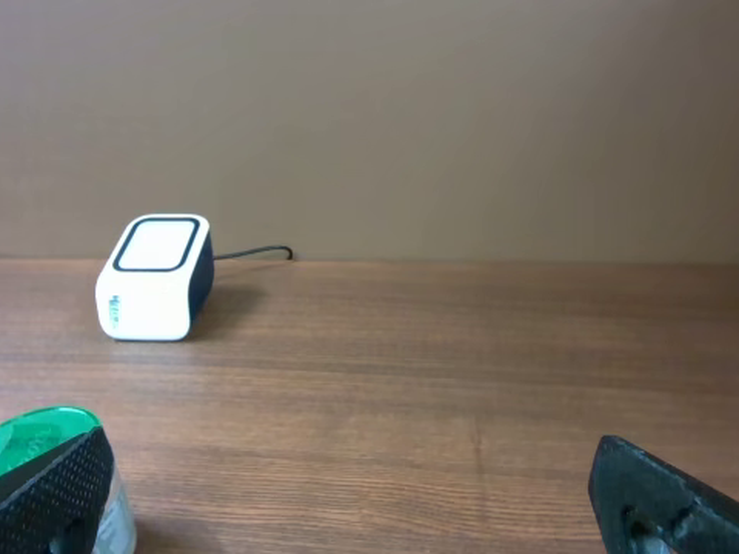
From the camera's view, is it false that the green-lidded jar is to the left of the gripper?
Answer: no
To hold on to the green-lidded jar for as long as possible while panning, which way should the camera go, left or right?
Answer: left
